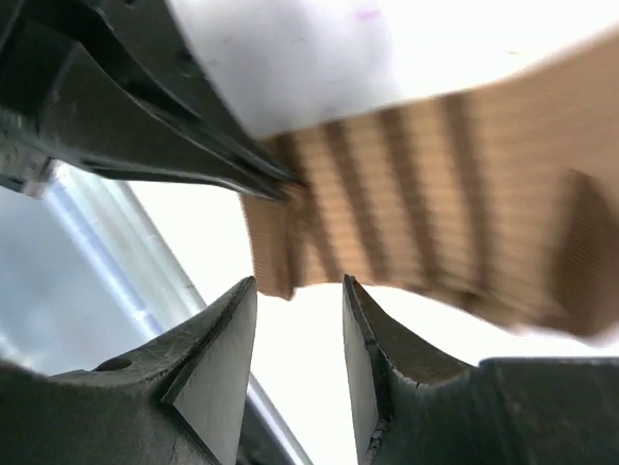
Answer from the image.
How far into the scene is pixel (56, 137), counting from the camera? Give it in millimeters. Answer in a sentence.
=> Pixel (56, 137) sits about 91 mm away.
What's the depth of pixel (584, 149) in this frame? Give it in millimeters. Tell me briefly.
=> Close to 134 mm.
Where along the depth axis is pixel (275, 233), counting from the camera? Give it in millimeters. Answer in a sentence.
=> Its depth is about 205 mm.
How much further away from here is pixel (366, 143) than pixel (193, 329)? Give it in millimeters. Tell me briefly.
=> Roughly 77 mm.
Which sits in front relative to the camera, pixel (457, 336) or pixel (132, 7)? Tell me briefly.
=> Pixel (132, 7).
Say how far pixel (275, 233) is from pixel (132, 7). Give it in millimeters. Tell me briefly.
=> Around 121 mm.
